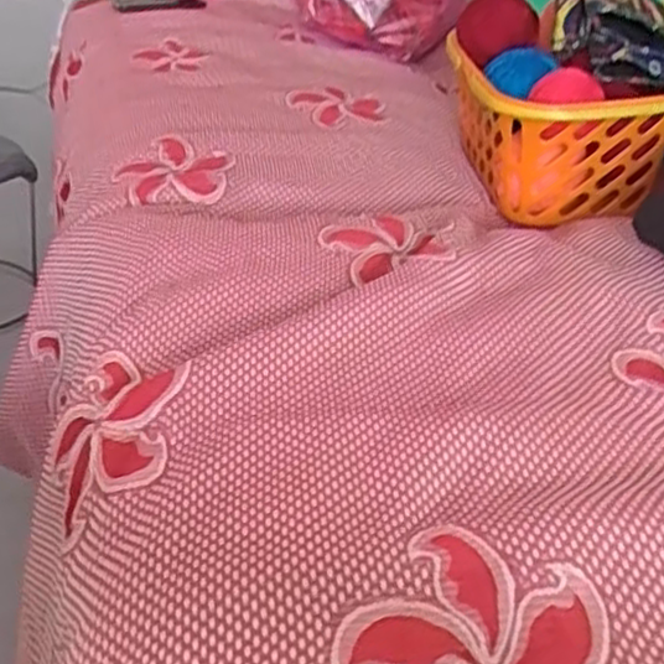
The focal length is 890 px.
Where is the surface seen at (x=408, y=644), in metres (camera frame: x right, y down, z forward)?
(0.034, 0.141, 0.404)

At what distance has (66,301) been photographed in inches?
33.56

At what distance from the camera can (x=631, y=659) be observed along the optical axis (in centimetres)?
40.7

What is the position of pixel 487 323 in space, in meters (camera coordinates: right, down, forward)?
(0.113, -0.006, 0.653)

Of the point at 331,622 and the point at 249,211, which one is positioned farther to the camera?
the point at 249,211

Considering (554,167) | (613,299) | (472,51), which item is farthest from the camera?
(472,51)

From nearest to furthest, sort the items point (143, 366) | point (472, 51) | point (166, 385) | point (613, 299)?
point (166, 385) → point (143, 366) → point (613, 299) → point (472, 51)

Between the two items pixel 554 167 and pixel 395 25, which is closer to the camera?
pixel 554 167

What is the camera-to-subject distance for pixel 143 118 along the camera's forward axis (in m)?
1.198

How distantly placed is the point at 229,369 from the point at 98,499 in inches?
4.71

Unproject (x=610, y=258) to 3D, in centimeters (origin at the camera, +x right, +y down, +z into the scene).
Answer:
(23.8, -6.3, 77.5)

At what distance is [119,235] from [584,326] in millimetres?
438

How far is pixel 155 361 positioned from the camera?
63.0 cm

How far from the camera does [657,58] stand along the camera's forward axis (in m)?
0.923

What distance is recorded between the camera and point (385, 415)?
21.88 inches

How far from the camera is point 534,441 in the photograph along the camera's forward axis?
54.3 centimetres

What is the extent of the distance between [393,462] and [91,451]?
19.6 cm

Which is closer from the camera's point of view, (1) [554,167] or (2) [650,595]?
(2) [650,595]

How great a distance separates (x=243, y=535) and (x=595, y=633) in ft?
0.578

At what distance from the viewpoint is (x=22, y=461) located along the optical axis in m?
0.958

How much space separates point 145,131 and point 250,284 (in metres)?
0.591

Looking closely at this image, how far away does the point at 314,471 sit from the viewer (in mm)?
505

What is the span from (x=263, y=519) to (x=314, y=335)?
0.179 metres
